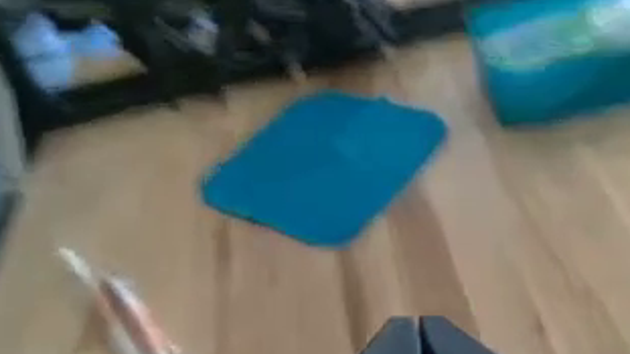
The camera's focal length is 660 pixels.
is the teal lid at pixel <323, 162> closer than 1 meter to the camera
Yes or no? yes
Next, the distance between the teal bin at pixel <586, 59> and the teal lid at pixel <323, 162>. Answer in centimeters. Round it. 25 centimeters
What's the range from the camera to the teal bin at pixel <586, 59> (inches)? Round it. 22 inches
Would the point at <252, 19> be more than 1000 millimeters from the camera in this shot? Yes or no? no
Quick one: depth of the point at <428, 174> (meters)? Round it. 0.58 meters
